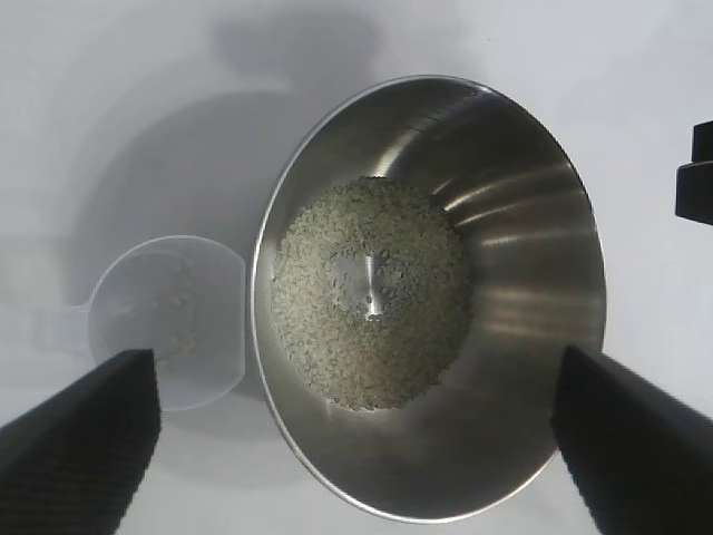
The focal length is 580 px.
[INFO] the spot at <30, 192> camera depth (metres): 0.287
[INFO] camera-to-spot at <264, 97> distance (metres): 0.327
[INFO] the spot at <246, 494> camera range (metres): 0.322
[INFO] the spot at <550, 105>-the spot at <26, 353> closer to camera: spot at <26, 353>
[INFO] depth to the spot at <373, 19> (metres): 0.347
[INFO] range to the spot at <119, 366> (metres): 0.109
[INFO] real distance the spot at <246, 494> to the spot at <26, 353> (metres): 0.136
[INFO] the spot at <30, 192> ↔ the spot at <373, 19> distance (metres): 0.211
